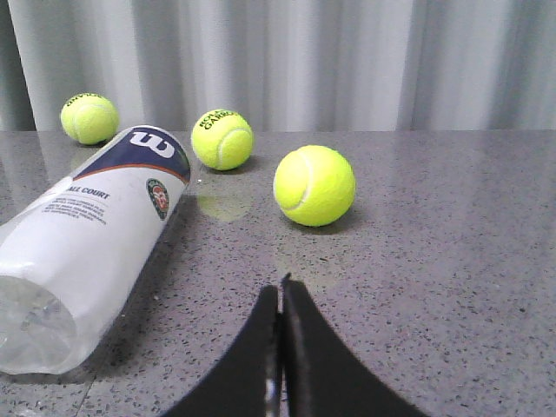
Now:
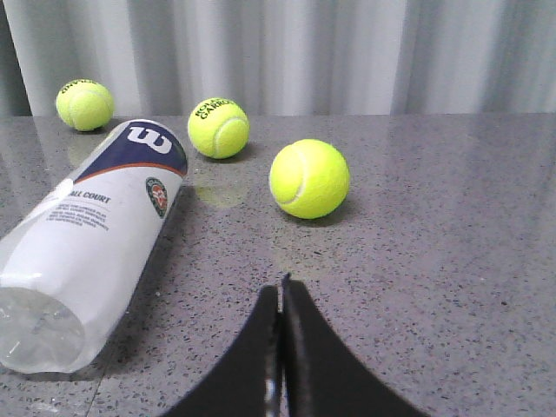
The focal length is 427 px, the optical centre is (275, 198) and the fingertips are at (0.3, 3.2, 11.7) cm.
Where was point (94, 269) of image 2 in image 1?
[89, 262]
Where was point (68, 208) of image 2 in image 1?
[65, 201]
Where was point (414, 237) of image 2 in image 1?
[424, 245]
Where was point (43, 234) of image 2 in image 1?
[37, 225]
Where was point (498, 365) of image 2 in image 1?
[520, 372]
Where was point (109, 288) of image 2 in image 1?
[104, 283]
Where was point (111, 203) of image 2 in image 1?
[110, 199]
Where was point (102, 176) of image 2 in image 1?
[101, 174]
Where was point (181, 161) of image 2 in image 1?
[183, 167]
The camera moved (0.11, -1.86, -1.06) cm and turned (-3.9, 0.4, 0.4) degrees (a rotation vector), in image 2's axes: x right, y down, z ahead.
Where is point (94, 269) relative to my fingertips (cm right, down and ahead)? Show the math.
In image 1: (89, 262)
Lens distortion: small
With the camera's turn undone = (89, 262) rotated by (3.9, -0.4, -0.4) degrees = (87, 234)
Disparity in y = 234 − 269 = -35 px
Pixels from centre = 234 − 198 = 36 px
Depth = (focal length × move down − pixels from centre × move ahead) / disparity = (427 × (-1.86) − 36 × (-1.06)) / (-35) = (-794.22 − (-38.16)) / (-35) = -756.06 / (-35) = 21.6 cm
Right of the camera = (x − centre x) × depth / focal length = (94 − 275) × 21.6 / 427 = -9.2 cm
Down from the camera = (y − centre y) × depth / focal length = (269 − 198) × 21.6 / 427 = 3.6 cm
Offset = (right, down, depth) − fingertips = (-9.2, 3.6, 21.6) − (0.3, 3.2, 11.7) = (-9.5, 0.4, 9.9) cm
If I closed now, would that point be between the fingertips? no
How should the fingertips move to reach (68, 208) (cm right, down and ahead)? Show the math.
In image 1: (65, 201)
Lens distortion: small
With the camera's turn undone = (65, 201) rotated by (3.9, -0.4, -0.4) degrees = (61, 173)
Disparity in y = 173 − 208 = -35 px
Pixels from centre = 173 − 198 = -25 px
Depth = (focal length × move down − pixels from centre × move ahead) / disparity = (427 × (-1.86) − (-25) × (-1.06)) / (-35) = (-794.22 − 26.5) / (-35) = -820.72 / (-35) = 23.4 cm
Right of the camera ≈ -11.2 cm
Down from the camera ≈ 0.5 cm
Offset = (right, down, depth) − fingertips = (-11.2, 0.5, 23.4) − (0.3, 3.2, 11.7) = (-11.5, -2.7, 11.7) cm
If I closed now, would that point be between the fingertips? no
